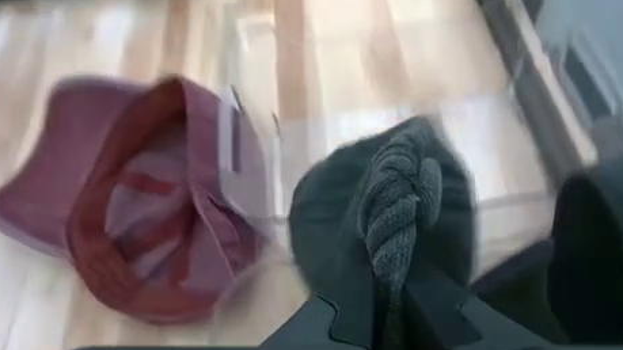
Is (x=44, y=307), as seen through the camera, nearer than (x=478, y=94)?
Yes

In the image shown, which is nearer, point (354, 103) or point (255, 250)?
point (255, 250)

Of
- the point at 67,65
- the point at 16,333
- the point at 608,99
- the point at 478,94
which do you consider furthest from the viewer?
the point at 67,65

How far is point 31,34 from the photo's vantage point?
54.9 cm

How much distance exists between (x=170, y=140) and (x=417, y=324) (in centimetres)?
37.8

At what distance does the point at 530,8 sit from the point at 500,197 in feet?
0.715

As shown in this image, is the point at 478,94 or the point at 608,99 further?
the point at 478,94

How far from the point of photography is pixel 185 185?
381mm

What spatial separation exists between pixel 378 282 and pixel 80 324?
1.106ft

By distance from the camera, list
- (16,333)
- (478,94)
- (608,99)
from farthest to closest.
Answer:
1. (478,94)
2. (16,333)
3. (608,99)

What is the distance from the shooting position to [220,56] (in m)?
0.484

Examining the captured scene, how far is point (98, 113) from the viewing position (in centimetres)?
41.2

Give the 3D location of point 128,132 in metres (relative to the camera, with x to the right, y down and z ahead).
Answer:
(-0.165, -0.039, 0.407)

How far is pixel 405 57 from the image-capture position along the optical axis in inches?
17.55

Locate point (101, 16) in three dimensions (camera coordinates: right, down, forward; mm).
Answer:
(-256, -193, 550)

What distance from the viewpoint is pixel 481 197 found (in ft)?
1.153

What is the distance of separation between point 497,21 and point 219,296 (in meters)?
0.378

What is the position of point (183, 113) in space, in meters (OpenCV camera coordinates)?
(-0.113, -0.055, 0.399)

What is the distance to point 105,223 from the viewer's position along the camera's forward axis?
0.377 m

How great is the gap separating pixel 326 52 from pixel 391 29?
0.076 meters

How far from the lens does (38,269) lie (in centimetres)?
37.6

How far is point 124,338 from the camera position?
1.093 feet

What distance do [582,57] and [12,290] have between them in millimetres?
490
